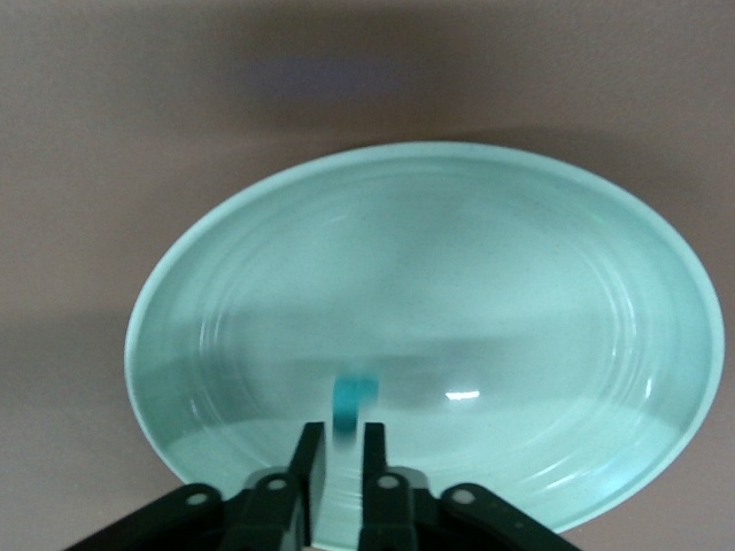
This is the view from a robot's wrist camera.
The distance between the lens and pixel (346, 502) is 208mm.
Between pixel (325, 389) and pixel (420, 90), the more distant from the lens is pixel (325, 389).
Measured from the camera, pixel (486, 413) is 181mm away.
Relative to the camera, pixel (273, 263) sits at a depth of 143mm.
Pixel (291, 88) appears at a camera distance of 119mm.
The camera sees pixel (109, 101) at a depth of 120mm.
